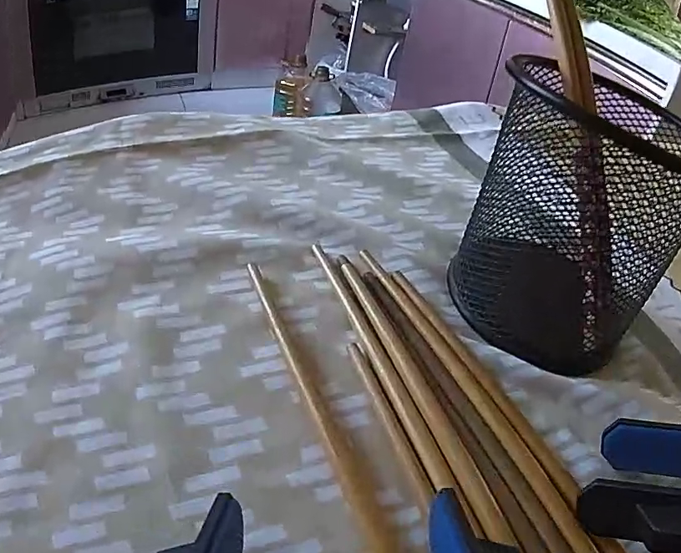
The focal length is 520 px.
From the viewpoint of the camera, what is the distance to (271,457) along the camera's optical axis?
0.460 ft

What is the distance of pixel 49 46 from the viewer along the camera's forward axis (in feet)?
5.969

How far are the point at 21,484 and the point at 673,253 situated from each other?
0.731 feet

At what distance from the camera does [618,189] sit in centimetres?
13.8

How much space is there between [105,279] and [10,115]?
7.406 ft

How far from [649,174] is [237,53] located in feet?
7.907

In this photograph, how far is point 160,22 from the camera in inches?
78.30

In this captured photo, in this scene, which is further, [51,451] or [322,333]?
[322,333]

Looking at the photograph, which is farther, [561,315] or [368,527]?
[561,315]

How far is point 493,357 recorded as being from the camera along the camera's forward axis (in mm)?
182

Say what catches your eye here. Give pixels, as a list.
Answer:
- mesh cup [575, 235]

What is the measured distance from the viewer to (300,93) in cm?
176.9

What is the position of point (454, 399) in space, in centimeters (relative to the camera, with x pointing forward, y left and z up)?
(16.3, -3.8, -4.0)

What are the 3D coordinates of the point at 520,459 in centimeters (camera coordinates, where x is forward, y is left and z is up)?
(14.6, -5.6, -5.5)

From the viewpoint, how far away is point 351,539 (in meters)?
0.124

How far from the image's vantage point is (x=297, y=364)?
167 millimetres

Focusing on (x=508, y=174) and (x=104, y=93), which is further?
(x=104, y=93)

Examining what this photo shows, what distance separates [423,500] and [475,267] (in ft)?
0.307
